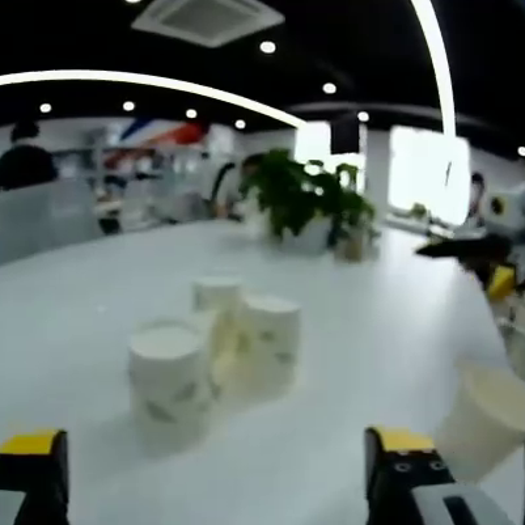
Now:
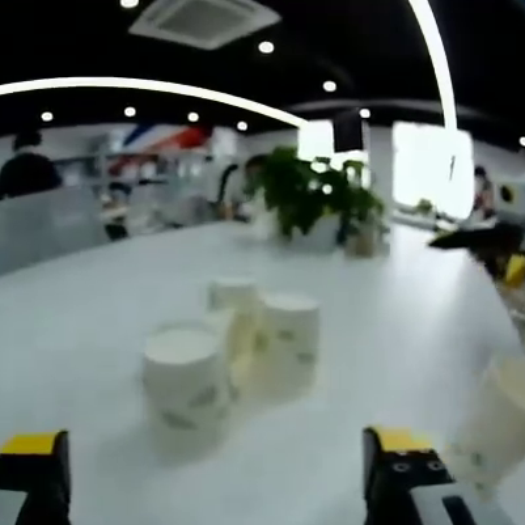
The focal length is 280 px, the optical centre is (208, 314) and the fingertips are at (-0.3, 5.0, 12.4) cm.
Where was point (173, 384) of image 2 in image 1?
[158, 379]
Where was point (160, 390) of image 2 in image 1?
[145, 384]
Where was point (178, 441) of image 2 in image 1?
[164, 435]
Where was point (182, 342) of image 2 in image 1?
[167, 339]
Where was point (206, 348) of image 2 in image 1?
[188, 346]
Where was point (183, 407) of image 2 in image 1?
[166, 401]
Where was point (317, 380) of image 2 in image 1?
[296, 380]
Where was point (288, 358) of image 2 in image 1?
[269, 358]
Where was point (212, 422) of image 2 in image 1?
[194, 415]
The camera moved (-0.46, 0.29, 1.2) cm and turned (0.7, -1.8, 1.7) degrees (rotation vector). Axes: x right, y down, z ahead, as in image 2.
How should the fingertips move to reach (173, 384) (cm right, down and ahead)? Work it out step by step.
In image 1: (158, 379)
Lens distortion: small
Corrected for the turn = (158, 379) rotated by (-0.7, 1.8, -1.7) degrees = (169, 384)
Disparity in x = 169 - 173 = -4 px, too small to triangulate
Depth by eye ~ 16.0 cm
Right of the camera ~ -2.0 cm
Down from the camera ~ 4.2 cm
From the fingertips = (right, down, depth) - fingertips = (-2.0, 4.2, 16.0) - (-0.3, 5.0, 12.4) = (-1.7, -0.8, 3.6) cm
Between the fingers? no
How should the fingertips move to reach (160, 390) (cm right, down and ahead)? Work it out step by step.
In image 1: (145, 384)
Lens distortion: small
Corrected for the turn = (145, 384) rotated by (-0.7, 1.8, -1.7) degrees = (156, 389)
Disparity in x = 156 - 160 = -4 px, too small to triangulate
Depth by eye ~ 16.4 cm
Right of the camera ~ -2.9 cm
Down from the camera ~ 4.7 cm
From the fingertips = (right, down, depth) - fingertips = (-2.9, 4.7, 16.4) - (-0.3, 5.0, 12.4) = (-2.6, -0.3, 4.0) cm
Between the fingers? no
